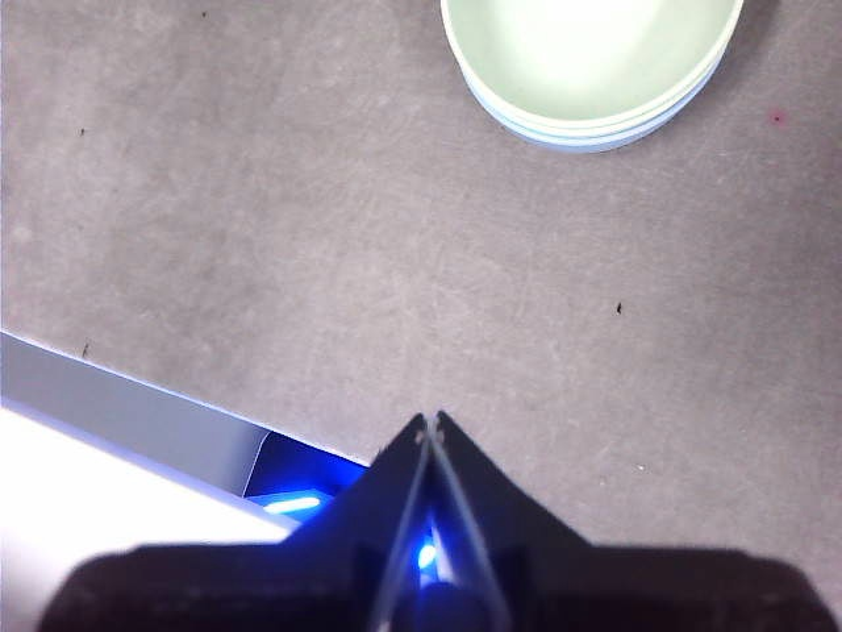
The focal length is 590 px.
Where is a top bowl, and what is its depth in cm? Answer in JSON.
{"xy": [559, 65], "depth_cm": 35.4}
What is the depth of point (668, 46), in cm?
32.2
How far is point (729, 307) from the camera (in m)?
0.320
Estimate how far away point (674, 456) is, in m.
0.317
